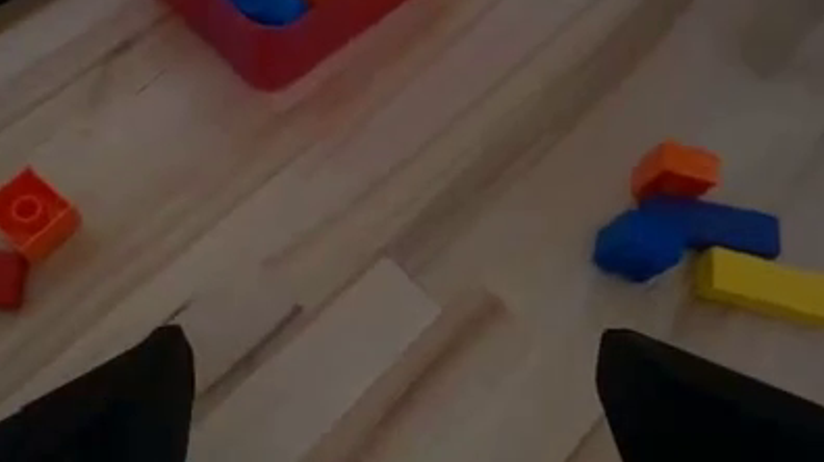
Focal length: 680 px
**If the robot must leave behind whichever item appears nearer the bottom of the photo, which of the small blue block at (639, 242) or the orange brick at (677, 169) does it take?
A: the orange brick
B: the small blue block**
A

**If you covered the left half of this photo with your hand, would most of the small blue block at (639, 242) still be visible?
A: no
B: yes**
B

